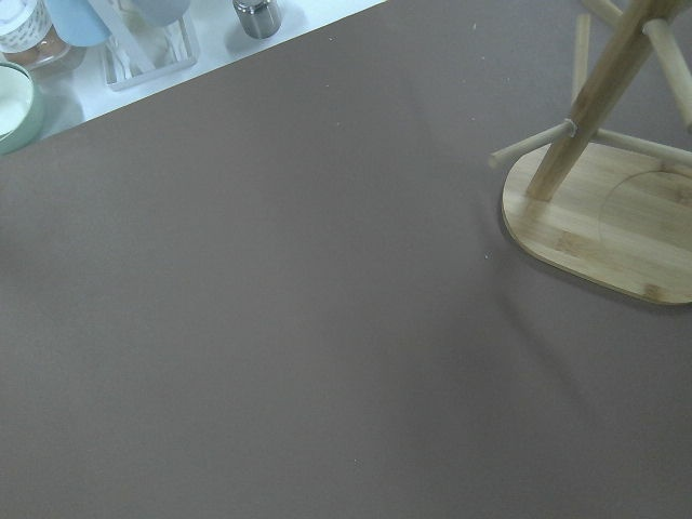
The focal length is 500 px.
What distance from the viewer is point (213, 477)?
453mm

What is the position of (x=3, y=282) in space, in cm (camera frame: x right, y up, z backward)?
(-36.5, -2.2, -53.3)

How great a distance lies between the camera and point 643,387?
0.433 m

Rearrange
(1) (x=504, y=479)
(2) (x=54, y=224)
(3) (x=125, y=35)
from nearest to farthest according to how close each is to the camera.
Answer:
(1) (x=504, y=479), (2) (x=54, y=224), (3) (x=125, y=35)

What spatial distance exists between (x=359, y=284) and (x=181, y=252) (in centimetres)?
18.9

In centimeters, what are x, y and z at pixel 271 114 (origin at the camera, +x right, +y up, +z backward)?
(-8.2, 16.4, -55.4)

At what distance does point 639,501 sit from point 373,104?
1.455 ft

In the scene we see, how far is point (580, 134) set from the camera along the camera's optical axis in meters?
0.365

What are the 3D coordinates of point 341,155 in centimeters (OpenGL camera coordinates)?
(-0.6, 11.3, -53.0)

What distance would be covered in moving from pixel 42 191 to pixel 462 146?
1.515 feet

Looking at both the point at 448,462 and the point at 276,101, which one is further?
the point at 276,101

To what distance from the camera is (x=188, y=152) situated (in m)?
0.552

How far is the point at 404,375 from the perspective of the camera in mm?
459

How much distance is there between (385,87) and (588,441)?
399mm

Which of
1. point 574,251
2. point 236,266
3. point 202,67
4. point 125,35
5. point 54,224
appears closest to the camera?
point 574,251

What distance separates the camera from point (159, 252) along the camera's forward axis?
523 millimetres

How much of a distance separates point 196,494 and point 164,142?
36.6 cm

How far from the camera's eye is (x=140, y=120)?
57.2cm

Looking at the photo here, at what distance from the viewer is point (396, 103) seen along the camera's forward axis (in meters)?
0.540

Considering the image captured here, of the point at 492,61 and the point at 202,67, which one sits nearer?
the point at 492,61

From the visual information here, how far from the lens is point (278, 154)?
539mm

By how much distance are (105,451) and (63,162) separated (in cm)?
32.0

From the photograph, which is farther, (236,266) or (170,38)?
(170,38)
